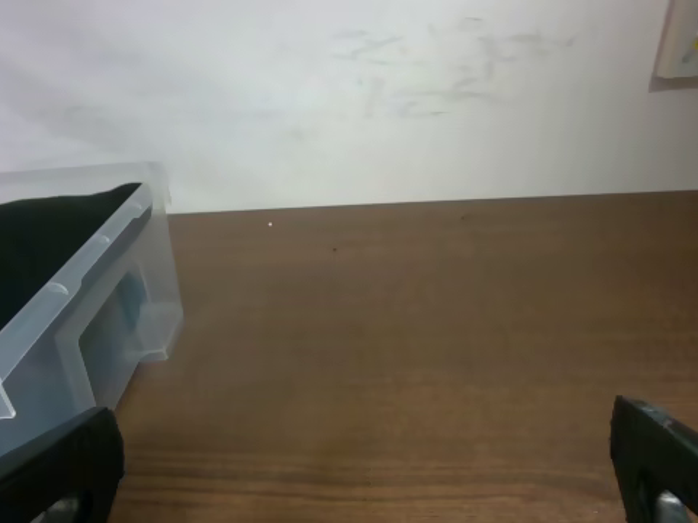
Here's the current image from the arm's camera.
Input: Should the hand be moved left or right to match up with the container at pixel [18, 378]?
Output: I'm going with left.
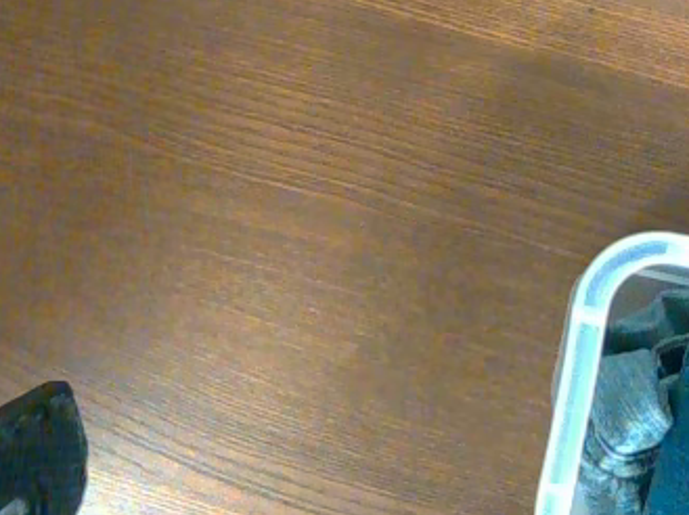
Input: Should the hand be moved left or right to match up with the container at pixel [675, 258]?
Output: I'm going with right.
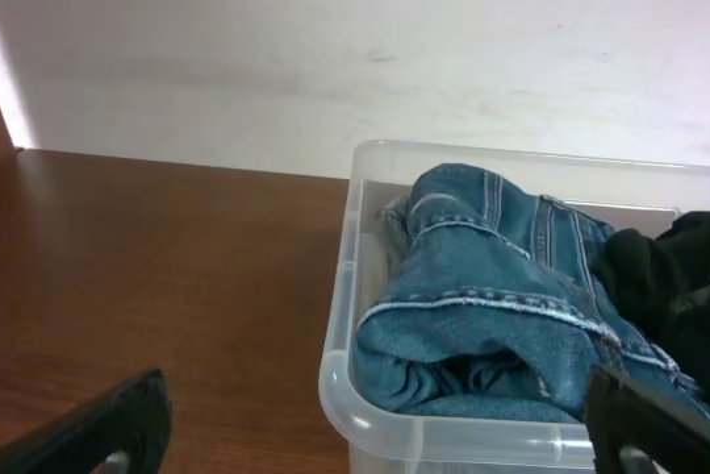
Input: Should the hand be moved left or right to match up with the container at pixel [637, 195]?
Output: I'm going with right.
